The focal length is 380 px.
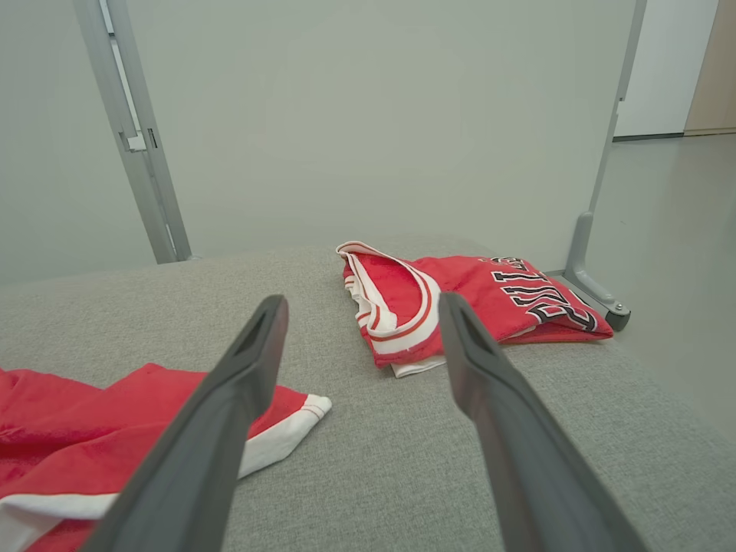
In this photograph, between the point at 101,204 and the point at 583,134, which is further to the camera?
the point at 583,134

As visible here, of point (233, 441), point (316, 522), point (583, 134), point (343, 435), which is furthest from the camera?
point (583, 134)

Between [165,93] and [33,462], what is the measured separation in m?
0.651

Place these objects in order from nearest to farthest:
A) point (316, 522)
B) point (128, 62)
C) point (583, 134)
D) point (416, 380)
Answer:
point (316, 522) < point (416, 380) < point (128, 62) < point (583, 134)

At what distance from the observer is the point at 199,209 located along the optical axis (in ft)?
2.524

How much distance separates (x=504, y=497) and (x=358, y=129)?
767 mm

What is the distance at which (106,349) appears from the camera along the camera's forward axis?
312 mm

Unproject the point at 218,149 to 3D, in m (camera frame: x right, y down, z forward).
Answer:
(-0.289, -0.245, 0.724)

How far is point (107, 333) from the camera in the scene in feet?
1.090

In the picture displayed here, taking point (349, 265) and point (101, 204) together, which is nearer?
point (349, 265)

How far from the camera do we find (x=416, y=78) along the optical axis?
0.734 meters

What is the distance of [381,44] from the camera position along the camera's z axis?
2.283ft

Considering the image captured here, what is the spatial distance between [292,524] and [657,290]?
1.531 meters

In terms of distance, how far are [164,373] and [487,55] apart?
0.785 metres

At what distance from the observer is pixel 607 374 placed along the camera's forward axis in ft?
0.979

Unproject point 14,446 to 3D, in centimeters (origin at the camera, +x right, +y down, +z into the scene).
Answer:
(-20.9, 10.1, 20.9)

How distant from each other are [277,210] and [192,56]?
12.37 inches

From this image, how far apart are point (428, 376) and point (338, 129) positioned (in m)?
0.599

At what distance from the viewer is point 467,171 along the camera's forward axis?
0.841 m

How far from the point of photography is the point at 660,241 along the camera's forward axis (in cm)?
162.0

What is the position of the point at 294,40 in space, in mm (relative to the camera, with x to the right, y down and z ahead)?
(-130, -420, 666)

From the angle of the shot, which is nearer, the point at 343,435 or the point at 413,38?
the point at 343,435

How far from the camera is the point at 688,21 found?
8.543ft
